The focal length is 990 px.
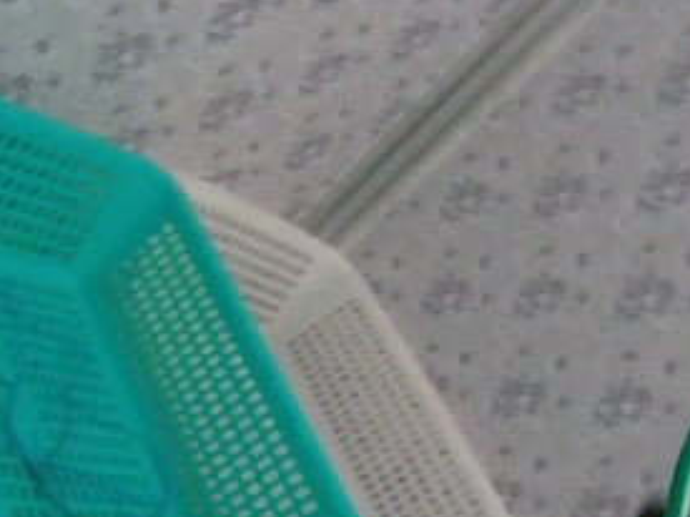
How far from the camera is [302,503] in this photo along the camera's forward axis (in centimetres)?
58.4

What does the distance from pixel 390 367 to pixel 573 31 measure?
32.4 centimetres

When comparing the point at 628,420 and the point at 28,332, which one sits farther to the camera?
the point at 628,420

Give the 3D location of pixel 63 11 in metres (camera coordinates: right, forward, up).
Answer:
(-0.181, 0.644, 0.158)

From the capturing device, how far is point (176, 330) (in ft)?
2.23

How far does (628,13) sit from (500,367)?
0.31 m

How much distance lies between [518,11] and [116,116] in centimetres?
36.1

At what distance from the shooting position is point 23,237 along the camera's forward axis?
2.271 feet

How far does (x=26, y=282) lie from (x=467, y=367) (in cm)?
39.0

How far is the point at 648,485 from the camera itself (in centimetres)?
77.1

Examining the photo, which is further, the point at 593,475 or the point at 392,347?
the point at 392,347

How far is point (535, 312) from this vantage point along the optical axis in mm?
853

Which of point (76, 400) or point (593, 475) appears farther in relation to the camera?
point (593, 475)

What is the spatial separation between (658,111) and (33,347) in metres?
0.53

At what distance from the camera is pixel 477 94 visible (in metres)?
0.91

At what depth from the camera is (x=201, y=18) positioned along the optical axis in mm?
712

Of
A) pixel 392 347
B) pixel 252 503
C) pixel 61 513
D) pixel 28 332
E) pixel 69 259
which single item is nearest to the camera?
pixel 61 513

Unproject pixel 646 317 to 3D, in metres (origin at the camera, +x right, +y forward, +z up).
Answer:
(0.237, 0.804, -0.049)

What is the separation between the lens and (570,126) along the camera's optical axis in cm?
87.2

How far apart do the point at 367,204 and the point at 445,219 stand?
0.08 m

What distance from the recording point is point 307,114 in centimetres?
85.0

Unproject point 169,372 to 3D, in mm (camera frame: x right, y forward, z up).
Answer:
(-121, 670, -79)

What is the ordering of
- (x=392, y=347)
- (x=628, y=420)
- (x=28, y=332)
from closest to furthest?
(x=28, y=332), (x=628, y=420), (x=392, y=347)
